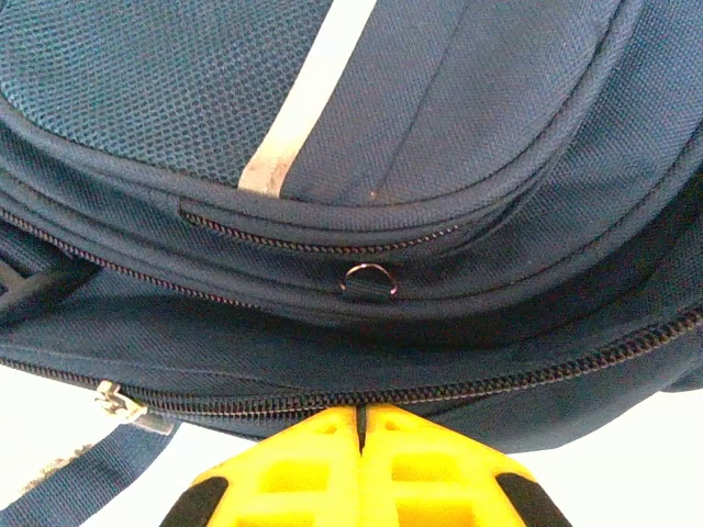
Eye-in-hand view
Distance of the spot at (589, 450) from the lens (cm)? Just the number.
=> 18.7
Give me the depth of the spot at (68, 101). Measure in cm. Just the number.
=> 8.3
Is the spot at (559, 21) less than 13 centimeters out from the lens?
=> Yep.
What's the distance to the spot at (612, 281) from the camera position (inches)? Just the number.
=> 4.0
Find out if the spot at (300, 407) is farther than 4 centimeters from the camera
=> Yep.
